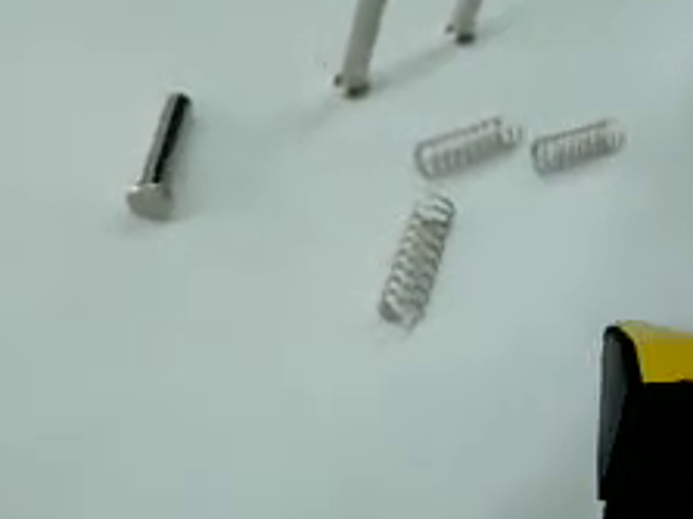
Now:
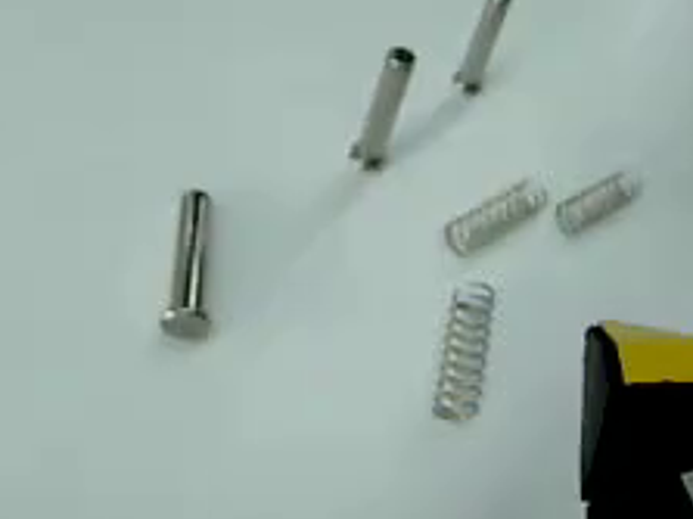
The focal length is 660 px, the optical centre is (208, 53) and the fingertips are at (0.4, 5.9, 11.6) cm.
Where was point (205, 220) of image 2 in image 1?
[184, 120]
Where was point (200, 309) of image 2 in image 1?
[165, 187]
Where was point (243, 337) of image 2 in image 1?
[205, 224]
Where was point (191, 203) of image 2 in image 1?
[173, 104]
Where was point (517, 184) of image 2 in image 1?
[493, 118]
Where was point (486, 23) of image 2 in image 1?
out of view
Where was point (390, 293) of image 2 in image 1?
[352, 201]
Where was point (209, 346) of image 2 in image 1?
[170, 228]
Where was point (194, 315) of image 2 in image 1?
[158, 192]
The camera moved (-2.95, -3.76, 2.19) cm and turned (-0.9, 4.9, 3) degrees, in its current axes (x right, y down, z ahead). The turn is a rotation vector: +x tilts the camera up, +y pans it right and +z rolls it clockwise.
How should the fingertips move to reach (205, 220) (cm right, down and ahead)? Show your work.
In image 1: (184, 120)
Lens distortion: small
With the camera's turn undone = (184, 120) rotated by (0.9, -4.9, -3) degrees = (131, 113)
Parallax in y = 113 - 220 = -107 px
Pixels from centre = 113 - 53 = 60 px
Depth = (focal length * move down - pixels from centre * move ahead) / parallax = (660 * (-3.76) - 60 * 2.19) / (-107) = (-2481.6 - 131.4) / (-107) = -2613 / (-107) = 24.4 cm
Right of the camera = (x - centre x) * depth / focal length = (205 - 208) * 24.4 / 660 = -0.1 cm
Down from the camera = (y - centre y) * depth / focal length = (220 - 53) * 24.4 / 660 = 6.2 cm
Offset = (right, down, depth) - fingertips = (-0.1, 6.2, 24.4) - (0.4, 5.9, 11.6) = (-0.5, 0.3, 12.8) cm
Would closing now pinch that exact spot? no
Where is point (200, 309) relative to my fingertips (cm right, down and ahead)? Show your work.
In image 1: (165, 187)
Lens distortion: too large to triangulate
Estimated depth: about 20.6 cm
Right of the camera: about -0.3 cm
Down from the camera: about 8.4 cm
Offset = (right, down, depth) - fingertips = (-0.3, 8.4, 20.6) - (0.4, 5.9, 11.6) = (-0.7, 2.5, 9.0) cm
Would closing now pinch that exact spot? no
